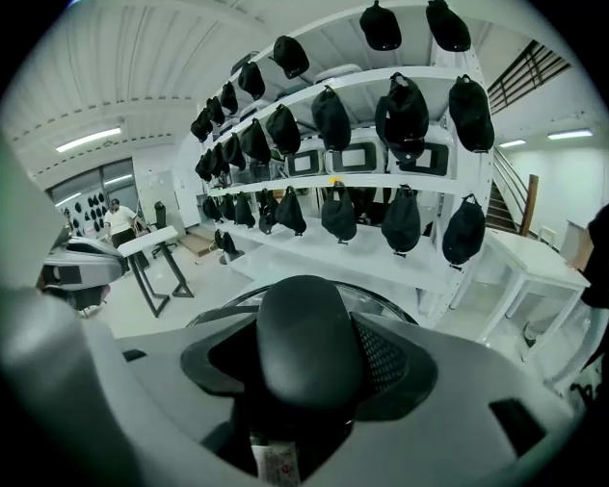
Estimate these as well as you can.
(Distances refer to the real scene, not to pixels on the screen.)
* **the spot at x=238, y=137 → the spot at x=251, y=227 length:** 658 millimeters
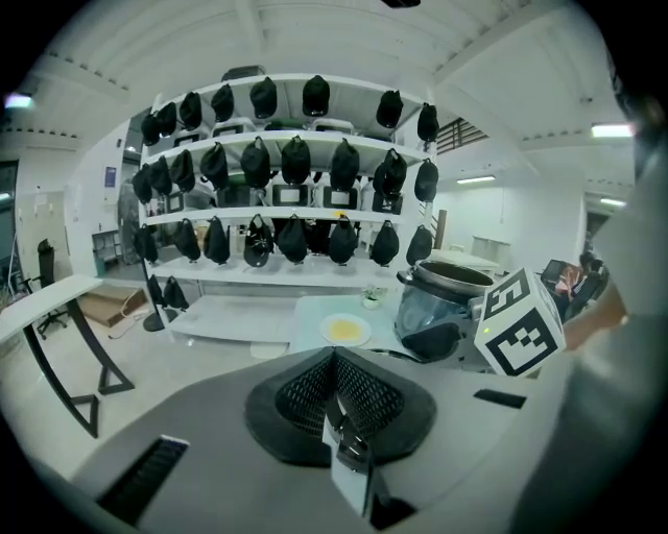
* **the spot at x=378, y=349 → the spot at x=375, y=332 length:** 77 millimeters
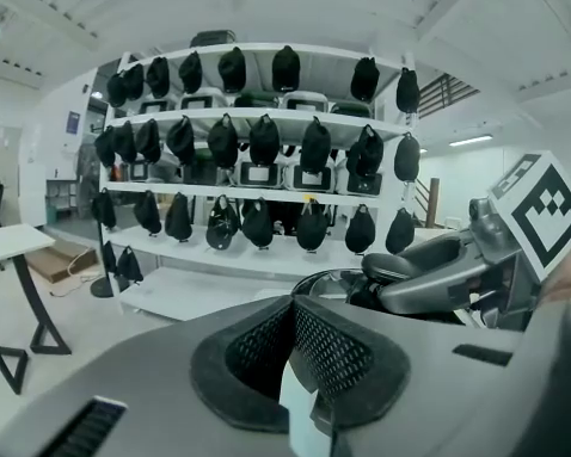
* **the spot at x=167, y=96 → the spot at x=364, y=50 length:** 1966 millimeters
